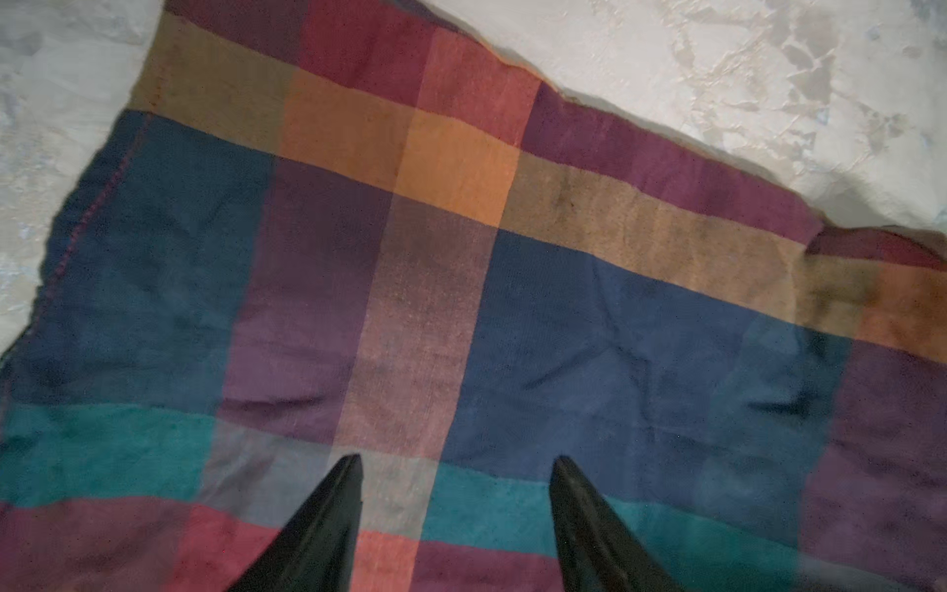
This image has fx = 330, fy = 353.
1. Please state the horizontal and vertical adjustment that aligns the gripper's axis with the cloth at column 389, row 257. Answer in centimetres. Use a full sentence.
To line the gripper up with the cloth at column 389, row 257 in its own frame, it should move 2.8 cm left and 3.0 cm up.
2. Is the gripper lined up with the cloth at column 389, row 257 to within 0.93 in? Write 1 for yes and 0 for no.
0
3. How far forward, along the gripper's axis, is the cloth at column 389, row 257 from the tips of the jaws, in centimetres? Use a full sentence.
The fingertips would come level with the cloth at column 389, row 257 after a forward move of 8.1 cm.
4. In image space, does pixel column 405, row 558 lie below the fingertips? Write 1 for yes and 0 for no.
1.
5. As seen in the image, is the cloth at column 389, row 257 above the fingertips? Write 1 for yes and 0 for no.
1.
